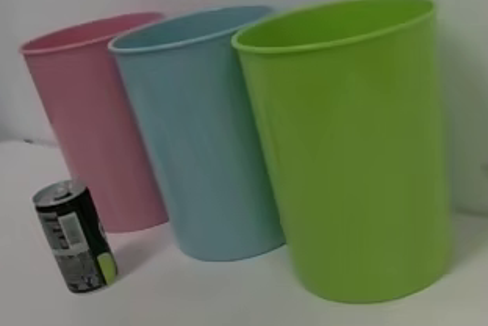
Based on the photo, the length of the can located at (74, 237) is estimated at 11.3 centimeters.
The depth at the pink bin located at (94, 119) is 66.6 centimeters.
The estimated depth of the can located at (74, 237) from the camera is 58.3 centimeters.
The can located at (74, 237) is roughly 5.0 centimeters across.
